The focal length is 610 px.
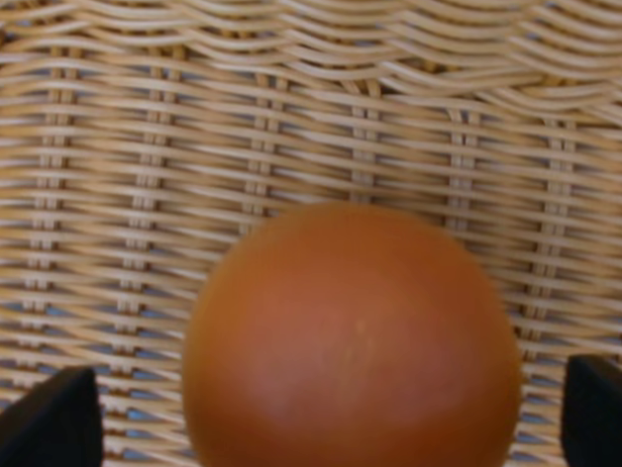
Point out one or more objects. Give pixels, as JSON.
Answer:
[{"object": "fruit", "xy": [351, 346]}]

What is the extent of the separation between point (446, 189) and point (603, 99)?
0.04 meters

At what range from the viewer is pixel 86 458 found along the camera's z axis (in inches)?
4.43

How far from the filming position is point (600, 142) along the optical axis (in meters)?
0.16

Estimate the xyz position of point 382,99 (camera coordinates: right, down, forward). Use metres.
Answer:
(0.018, -0.034, 0.158)

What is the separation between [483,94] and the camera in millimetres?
156

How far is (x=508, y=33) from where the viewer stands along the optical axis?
5.82 inches

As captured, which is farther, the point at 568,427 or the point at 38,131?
the point at 38,131

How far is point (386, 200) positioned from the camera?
16.3cm

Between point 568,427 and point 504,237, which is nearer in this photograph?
point 568,427

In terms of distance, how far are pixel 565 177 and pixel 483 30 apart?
44 millimetres

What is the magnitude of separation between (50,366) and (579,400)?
13.6 centimetres

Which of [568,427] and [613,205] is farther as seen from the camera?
[613,205]

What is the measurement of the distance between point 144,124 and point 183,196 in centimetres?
2.1

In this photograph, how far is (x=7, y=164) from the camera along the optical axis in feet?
0.53

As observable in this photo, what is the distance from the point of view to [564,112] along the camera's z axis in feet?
0.52

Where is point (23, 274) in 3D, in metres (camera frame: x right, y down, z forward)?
(-0.077, 0.011, 0.166)

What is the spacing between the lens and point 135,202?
0.16 metres
